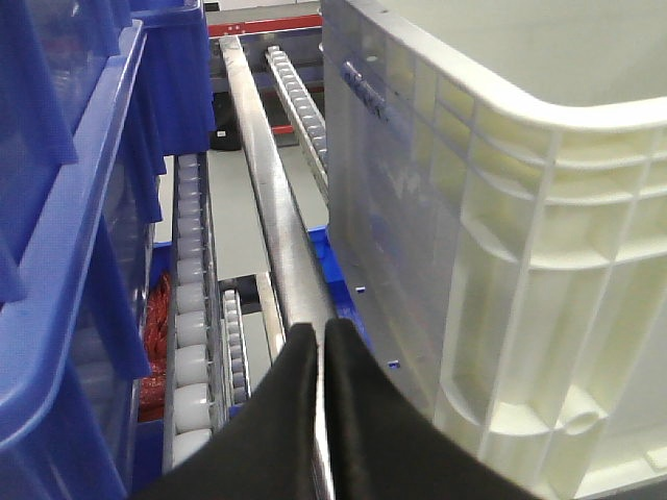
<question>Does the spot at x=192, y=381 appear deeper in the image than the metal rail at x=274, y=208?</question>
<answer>no</answer>
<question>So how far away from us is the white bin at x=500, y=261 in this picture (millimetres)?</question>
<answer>~195 millimetres</answer>
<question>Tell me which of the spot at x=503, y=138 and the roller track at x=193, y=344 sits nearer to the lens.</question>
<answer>the spot at x=503, y=138</answer>
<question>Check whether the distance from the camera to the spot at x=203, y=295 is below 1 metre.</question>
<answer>yes</answer>
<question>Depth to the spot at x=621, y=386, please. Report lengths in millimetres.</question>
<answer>~219 millimetres</answer>
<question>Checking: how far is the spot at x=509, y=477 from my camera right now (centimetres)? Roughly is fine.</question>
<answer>~25 centimetres</answer>
